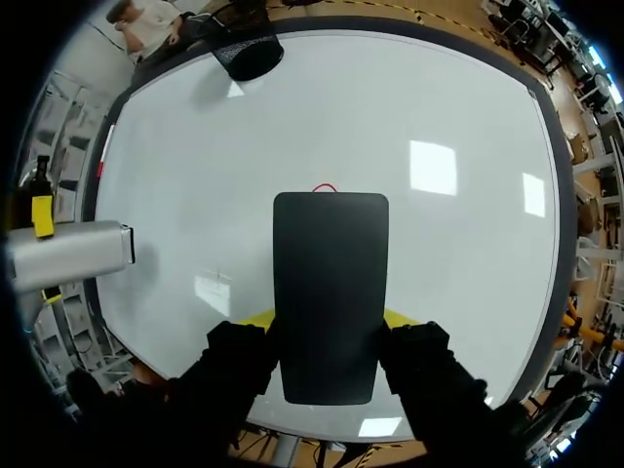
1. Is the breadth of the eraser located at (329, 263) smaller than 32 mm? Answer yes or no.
no
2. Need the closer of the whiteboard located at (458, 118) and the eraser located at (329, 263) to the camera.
the eraser
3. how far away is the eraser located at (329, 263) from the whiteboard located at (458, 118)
22.4 cm
